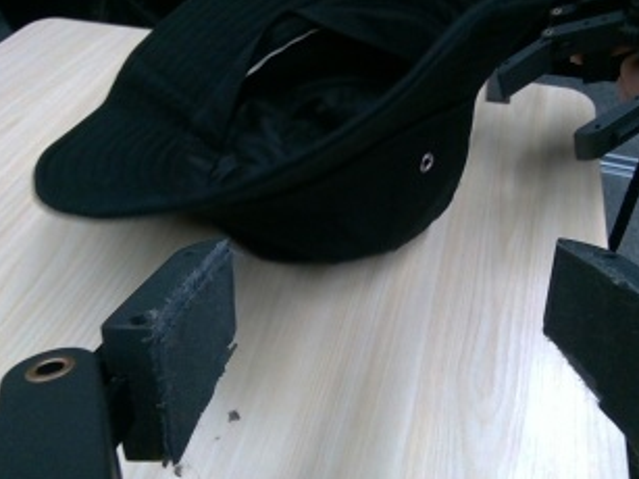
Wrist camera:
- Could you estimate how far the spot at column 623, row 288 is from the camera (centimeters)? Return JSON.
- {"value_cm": 7}
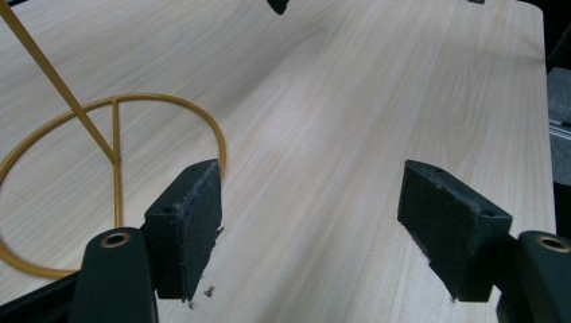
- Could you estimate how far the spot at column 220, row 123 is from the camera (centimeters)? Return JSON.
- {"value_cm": 25}
